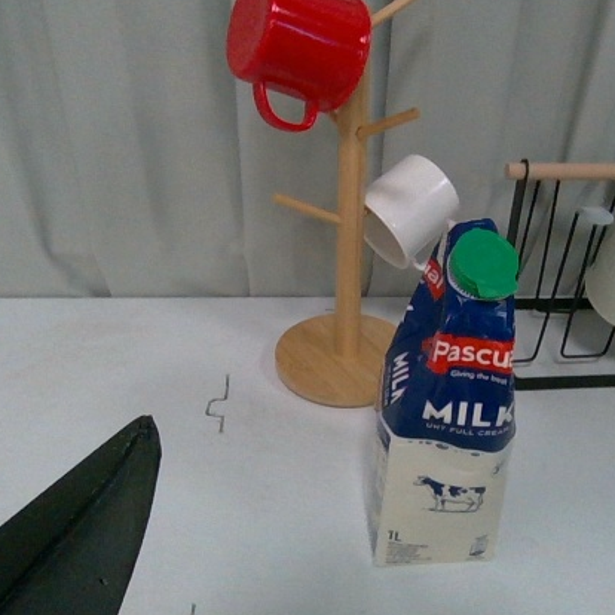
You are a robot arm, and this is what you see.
am i left of the milk
Write 1 for yes and 0 for no.
1
What distance along the pointing axis separates the jaws from the milk? Round it.
About 14 centimetres
